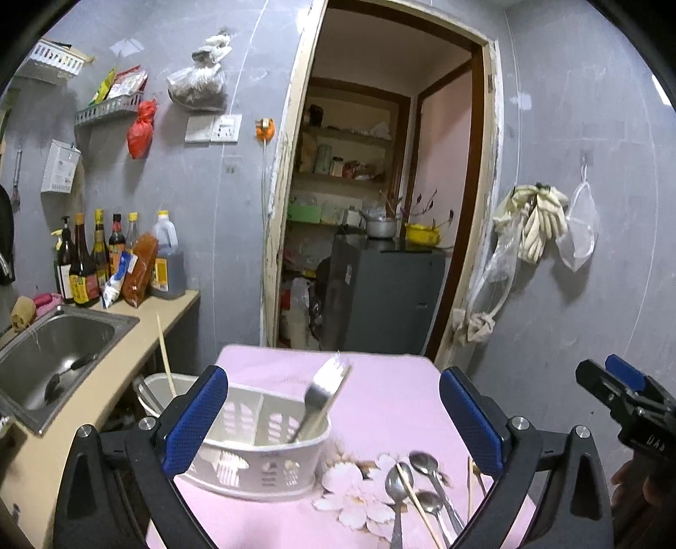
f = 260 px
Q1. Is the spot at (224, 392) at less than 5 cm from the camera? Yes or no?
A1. no

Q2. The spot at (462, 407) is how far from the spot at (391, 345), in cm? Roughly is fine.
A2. 134 cm

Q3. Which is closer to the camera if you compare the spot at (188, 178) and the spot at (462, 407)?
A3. the spot at (462, 407)

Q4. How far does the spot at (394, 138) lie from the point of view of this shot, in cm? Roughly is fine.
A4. 179 cm

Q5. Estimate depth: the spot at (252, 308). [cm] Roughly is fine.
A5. 81 cm

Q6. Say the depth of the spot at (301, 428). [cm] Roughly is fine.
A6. 24 cm

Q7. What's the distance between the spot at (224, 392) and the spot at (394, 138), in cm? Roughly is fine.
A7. 219 cm

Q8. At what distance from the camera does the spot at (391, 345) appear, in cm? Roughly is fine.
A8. 138 cm

